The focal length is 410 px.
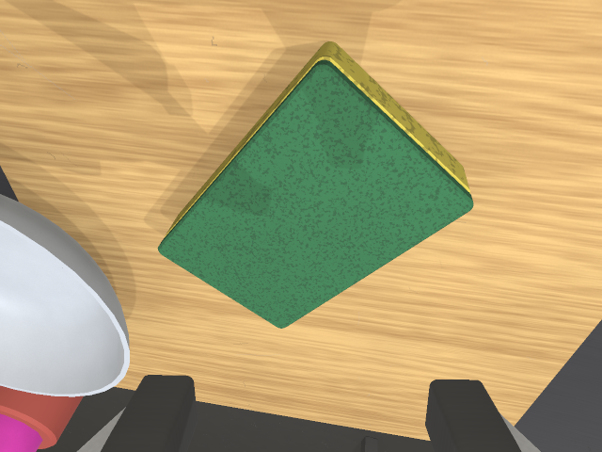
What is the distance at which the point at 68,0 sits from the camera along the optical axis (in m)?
0.14

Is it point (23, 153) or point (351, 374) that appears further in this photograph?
point (351, 374)

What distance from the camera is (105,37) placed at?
14.9cm

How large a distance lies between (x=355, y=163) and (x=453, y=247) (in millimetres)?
78

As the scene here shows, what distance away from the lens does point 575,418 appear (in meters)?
0.26

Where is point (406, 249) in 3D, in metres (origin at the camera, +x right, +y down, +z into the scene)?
(0.041, 0.009, 0.158)

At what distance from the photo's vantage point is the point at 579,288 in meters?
0.19

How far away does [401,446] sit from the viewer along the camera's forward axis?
2.01 m

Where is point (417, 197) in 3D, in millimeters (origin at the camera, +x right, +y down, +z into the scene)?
(40, -10, 142)

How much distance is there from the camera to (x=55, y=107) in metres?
0.17

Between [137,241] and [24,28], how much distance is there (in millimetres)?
105

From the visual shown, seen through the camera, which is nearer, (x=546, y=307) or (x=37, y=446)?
(x=546, y=307)

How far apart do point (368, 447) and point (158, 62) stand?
2145 millimetres

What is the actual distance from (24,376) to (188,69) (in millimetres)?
236

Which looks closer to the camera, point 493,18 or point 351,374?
point 493,18

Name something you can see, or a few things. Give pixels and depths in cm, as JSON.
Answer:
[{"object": "sponge", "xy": [317, 195], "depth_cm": 14.8}]

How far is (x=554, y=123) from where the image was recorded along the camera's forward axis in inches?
5.68

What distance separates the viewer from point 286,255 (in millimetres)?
170
